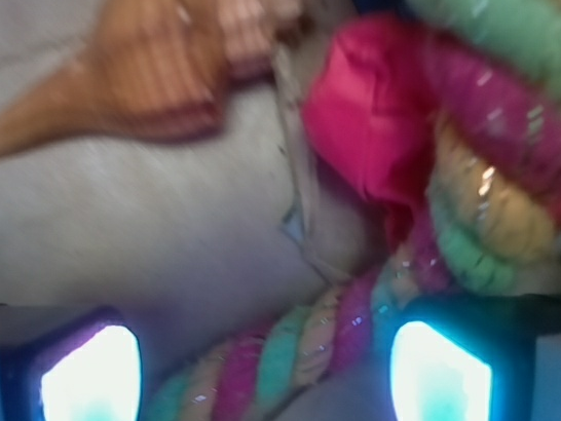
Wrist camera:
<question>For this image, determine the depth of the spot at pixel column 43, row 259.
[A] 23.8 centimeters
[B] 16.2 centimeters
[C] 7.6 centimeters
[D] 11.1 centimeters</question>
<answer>C</answer>
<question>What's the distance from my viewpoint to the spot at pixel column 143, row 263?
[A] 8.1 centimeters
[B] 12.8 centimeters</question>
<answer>A</answer>
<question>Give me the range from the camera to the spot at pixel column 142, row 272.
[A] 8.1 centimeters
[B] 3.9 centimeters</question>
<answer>A</answer>
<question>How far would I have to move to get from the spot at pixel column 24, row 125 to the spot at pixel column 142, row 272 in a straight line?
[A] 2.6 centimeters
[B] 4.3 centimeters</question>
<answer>B</answer>
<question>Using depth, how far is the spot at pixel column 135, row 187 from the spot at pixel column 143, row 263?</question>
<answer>1.9 centimeters</answer>
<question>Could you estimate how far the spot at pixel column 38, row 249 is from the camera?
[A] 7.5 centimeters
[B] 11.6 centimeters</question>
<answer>A</answer>
